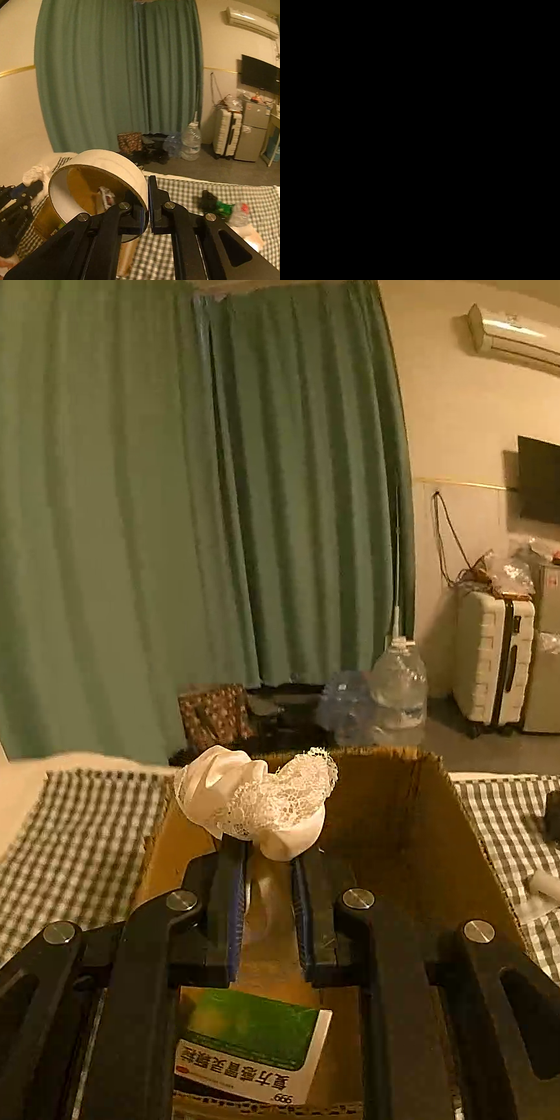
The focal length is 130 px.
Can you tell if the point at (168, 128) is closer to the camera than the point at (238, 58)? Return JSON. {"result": false}
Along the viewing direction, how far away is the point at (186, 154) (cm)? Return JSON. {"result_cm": 151}
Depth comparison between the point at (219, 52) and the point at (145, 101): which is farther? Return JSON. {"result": "point at (145, 101)"}
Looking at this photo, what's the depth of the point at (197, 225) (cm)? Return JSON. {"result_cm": 6}
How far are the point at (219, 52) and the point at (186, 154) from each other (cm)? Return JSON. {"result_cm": 146}
